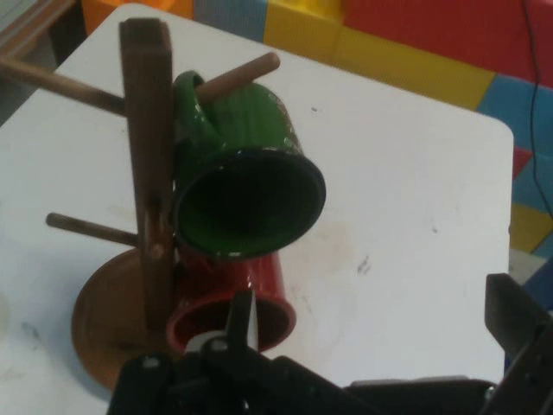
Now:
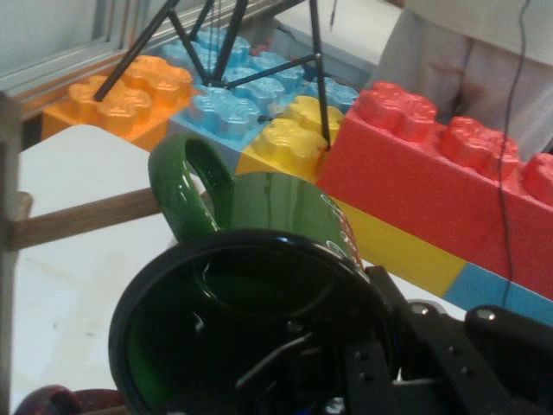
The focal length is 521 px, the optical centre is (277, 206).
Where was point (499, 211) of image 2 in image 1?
[524, 18]
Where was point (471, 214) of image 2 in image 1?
[496, 26]
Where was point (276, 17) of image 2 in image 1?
out of view
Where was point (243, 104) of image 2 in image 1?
out of view
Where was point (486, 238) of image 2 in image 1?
[513, 47]
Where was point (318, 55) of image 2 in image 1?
out of view
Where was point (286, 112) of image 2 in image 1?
out of view
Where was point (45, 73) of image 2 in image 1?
out of view
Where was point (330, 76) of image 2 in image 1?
out of view
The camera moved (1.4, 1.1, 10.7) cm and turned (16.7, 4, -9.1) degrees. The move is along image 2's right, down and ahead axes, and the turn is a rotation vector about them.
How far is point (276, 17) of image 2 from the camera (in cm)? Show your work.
Same point in image 1: out of view, so can't triangulate
Estimated depth ≈ 134.5 cm
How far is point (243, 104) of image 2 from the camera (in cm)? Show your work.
Same point in image 1: out of view, so can't triangulate
Estimated depth ≈ 104.6 cm
